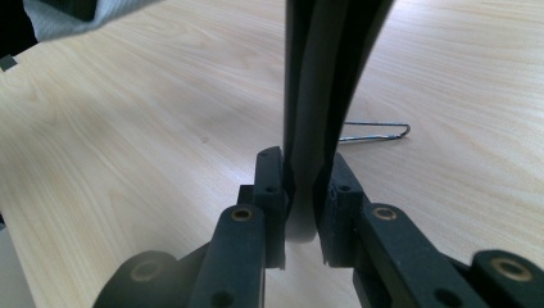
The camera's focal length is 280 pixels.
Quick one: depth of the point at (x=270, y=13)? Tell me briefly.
The depth is 13.2 inches.

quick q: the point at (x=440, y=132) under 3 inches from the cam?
No.

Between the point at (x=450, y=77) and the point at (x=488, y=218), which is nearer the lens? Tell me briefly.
The point at (x=488, y=218) is in front.

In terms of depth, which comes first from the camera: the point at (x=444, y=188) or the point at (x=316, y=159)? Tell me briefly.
The point at (x=316, y=159).

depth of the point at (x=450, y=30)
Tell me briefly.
It's roughly 9.8 inches from the lens.

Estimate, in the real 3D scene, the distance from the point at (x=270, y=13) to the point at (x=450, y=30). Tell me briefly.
They're about 7.6 inches apart.

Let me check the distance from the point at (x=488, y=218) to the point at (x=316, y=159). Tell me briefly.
approx 5.4 inches

